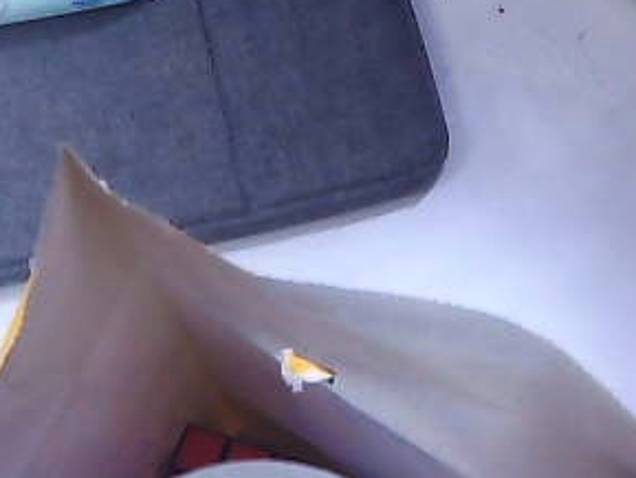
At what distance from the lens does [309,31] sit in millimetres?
503

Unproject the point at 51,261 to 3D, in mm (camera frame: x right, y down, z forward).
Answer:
(-52, 4, 190)

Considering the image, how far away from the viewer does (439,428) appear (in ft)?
0.753

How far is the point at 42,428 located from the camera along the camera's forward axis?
0.236m

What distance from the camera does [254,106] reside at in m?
0.490

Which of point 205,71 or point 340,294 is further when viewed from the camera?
point 205,71

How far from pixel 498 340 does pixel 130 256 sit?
84 millimetres

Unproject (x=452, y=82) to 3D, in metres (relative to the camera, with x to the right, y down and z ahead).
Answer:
(0.066, -0.078, 0.519)

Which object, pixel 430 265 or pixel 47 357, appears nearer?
pixel 47 357

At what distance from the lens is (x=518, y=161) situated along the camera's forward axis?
1.646 feet

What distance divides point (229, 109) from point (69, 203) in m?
0.303

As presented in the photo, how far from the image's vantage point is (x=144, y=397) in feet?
0.999

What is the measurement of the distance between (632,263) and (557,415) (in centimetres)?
30.5

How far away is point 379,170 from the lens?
1.557 ft

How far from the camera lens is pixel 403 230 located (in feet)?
1.605

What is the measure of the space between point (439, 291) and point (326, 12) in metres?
0.150

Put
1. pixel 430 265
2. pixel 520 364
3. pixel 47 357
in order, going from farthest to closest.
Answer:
pixel 430 265, pixel 47 357, pixel 520 364

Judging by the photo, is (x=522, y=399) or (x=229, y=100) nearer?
(x=522, y=399)

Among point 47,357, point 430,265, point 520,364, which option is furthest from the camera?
point 430,265

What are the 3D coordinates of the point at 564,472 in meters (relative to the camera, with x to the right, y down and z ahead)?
(0.048, 0.046, 0.206)

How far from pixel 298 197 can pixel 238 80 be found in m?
0.070

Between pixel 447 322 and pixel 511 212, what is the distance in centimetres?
31.0

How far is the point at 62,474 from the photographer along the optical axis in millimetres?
275
